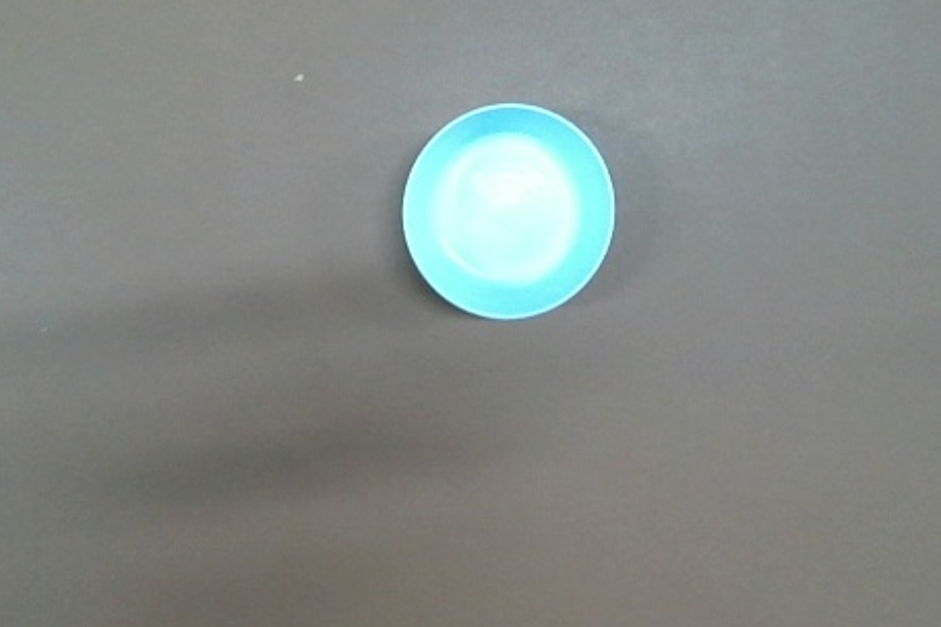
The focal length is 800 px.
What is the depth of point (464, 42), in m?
0.474
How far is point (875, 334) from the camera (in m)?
0.501
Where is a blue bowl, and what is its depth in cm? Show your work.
Location: (509, 189)
Endpoints: (508, 104), (508, 317)
Apparent size = 317 − 104 = 213 px
True size ≈ 12.6 cm
Distance = focal length × true size / apparent size = 800 × 12.6 / 213 = 47.3 cm
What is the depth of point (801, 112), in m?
0.474
